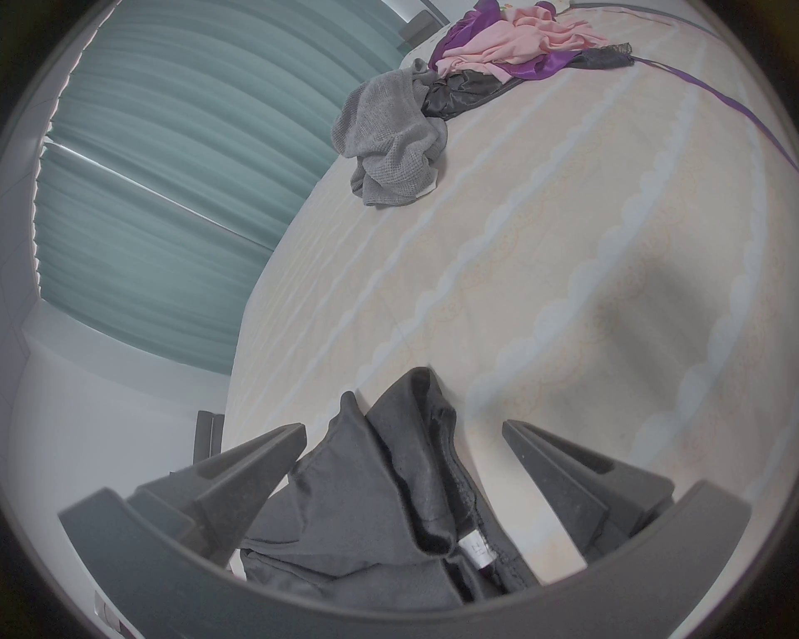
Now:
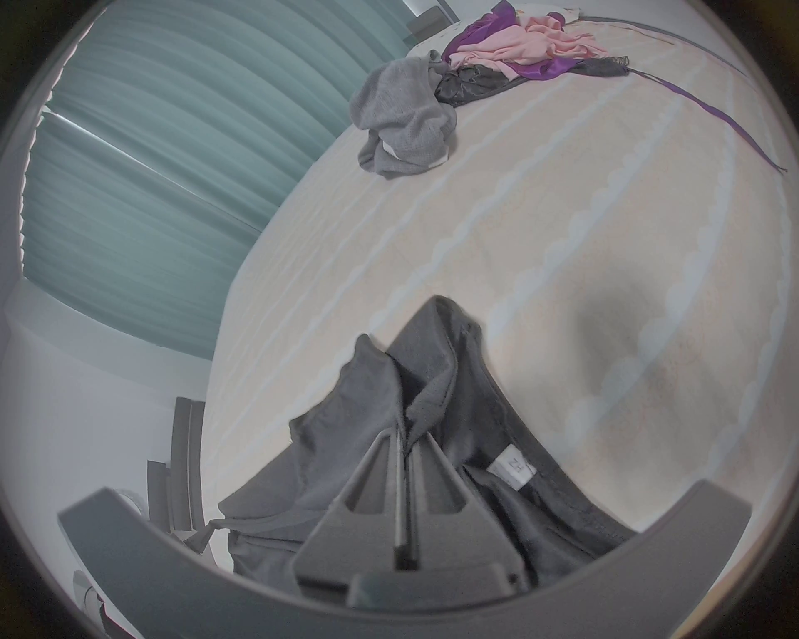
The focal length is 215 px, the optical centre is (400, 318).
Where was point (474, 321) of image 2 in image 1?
[448, 403]
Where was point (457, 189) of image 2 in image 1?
[443, 226]
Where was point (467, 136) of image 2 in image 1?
[457, 156]
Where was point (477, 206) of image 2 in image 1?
[463, 250]
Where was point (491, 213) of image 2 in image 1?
[478, 261]
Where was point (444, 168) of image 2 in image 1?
[432, 198]
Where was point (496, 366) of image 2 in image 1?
[471, 450]
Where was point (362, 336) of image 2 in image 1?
[347, 393]
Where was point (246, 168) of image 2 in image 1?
[253, 190]
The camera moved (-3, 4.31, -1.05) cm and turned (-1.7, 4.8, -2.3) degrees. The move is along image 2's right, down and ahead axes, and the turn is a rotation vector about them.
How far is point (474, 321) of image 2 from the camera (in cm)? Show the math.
Match in image 1: (448, 403)
Lens distortion: small
Without the rotation = (448, 403) rotated by (1.7, -4.8, 2.3) degrees = (426, 396)
Disparity in y = 396 - 321 = 75 px
Pixels from centre = 396 - 318 = 78 px
Depth = (focal length · move down - pixels from centre · move ahead) / disparity = (215 · 4.31 - 78 · (-1.05)) / 75 = (926.65 - (-81.9)) / 75 = 1008.55 / 75 = 13.4 cm
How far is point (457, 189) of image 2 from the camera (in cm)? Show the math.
Match in image 1: (443, 226)
Lens distortion: too large to triangulate
Depth ≈ 19.1 cm
